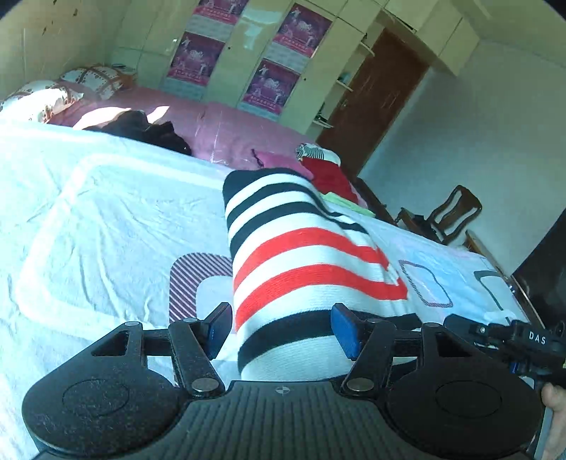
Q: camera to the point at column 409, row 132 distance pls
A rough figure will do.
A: 288 cm.
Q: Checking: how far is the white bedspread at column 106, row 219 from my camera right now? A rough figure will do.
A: 23 cm.
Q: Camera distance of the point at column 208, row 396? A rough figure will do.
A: 6 cm.
